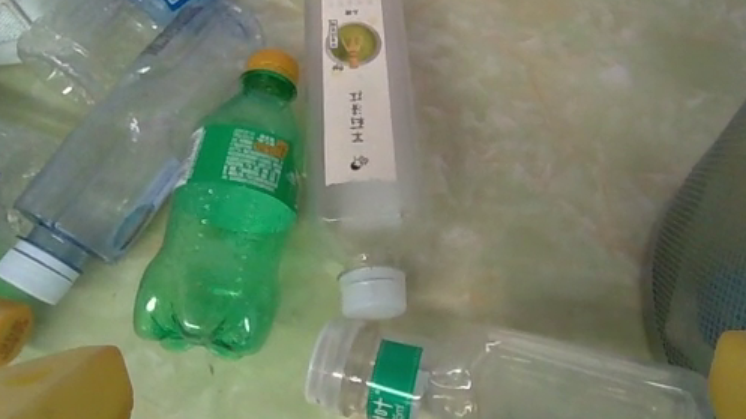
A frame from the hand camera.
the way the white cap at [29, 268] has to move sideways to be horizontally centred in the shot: right.
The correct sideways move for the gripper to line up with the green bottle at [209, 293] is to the left.
